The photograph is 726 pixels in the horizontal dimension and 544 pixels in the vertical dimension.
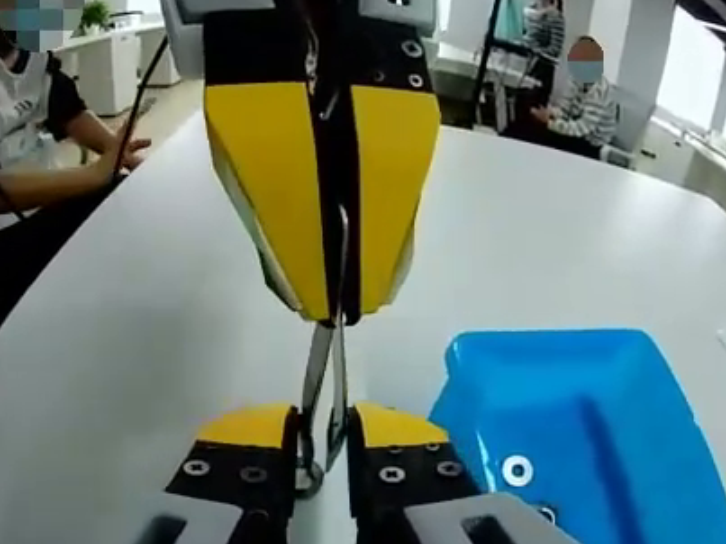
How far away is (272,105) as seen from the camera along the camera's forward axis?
0.066m

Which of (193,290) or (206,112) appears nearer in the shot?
(206,112)

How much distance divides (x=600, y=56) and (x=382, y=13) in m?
2.048

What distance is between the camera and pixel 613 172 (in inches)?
22.56

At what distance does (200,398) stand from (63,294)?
0.119m

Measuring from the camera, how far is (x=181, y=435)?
0.141m

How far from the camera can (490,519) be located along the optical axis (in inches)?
2.26

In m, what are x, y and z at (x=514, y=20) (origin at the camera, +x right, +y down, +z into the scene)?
(0.715, -1.095, 1.338)

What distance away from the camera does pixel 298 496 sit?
0.132 metres

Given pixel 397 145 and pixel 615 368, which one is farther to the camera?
pixel 615 368

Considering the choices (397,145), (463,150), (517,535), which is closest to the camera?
(517,535)

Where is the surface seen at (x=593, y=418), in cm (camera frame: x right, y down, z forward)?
(12.9, 8.4, 17.3)

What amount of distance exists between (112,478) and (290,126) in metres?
0.152

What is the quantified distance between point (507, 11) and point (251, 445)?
1.868 m

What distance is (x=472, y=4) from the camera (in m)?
3.236

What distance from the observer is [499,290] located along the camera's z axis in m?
0.257

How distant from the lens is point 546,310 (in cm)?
24.8
